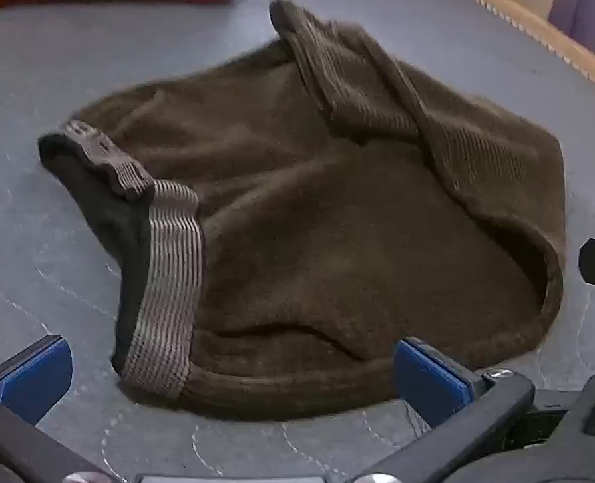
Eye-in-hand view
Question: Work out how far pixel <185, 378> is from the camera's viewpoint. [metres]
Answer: Close to 0.266 m.

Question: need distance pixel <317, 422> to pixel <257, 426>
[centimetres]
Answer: They're about 3.5 cm apart.

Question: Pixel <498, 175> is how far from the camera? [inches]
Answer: Pixel <498, 175> sits about 18.0 in away.

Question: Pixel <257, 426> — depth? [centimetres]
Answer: I'd estimate 26.5 cm.

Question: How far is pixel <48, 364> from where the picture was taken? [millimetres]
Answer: Approximately 109 mm.

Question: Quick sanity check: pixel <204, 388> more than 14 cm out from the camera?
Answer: yes

